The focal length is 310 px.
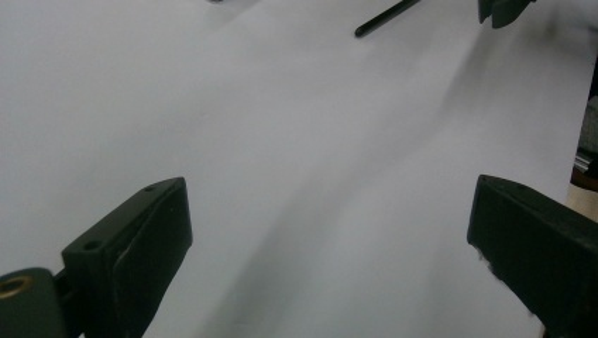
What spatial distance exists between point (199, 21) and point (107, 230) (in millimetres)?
228

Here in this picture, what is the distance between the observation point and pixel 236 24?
0.249m

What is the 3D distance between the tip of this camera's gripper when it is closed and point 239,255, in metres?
0.067

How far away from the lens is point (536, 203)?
0.074m

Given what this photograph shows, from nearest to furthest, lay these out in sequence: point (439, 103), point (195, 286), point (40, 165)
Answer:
point (195, 286)
point (40, 165)
point (439, 103)

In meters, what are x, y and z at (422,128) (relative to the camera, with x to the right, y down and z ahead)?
(0.086, -0.029, 0.214)

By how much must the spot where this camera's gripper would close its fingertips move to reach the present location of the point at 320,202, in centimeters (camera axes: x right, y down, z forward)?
(0.3, 1.1, 6.1)

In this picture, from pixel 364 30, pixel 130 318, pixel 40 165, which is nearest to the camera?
pixel 130 318

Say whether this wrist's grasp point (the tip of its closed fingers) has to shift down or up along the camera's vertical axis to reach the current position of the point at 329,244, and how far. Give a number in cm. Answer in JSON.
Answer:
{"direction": "down", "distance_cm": 3.2}

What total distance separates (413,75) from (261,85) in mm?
122

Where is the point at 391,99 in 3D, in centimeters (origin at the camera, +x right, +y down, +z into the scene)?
(6.8, -5.2, 22.5)

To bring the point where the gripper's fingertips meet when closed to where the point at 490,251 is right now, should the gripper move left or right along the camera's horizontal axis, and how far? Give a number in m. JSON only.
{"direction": "right", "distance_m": 0.042}

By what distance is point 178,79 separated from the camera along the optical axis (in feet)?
0.692

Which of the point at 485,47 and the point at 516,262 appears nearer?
the point at 516,262

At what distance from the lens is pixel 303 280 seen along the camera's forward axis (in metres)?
0.151

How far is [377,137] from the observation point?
205 millimetres

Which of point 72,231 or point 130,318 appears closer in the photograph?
point 130,318

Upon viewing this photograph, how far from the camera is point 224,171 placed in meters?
0.178

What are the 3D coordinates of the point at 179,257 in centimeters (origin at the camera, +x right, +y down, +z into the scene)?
(-3.3, 2.4, 8.4)

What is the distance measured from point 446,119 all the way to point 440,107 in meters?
0.011

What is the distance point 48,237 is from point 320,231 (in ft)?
0.442

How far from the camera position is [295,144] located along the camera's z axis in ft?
0.636

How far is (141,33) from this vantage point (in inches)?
9.09

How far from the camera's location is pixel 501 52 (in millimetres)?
274

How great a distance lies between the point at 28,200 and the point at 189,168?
0.262 feet

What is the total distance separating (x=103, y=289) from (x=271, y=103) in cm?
16.7
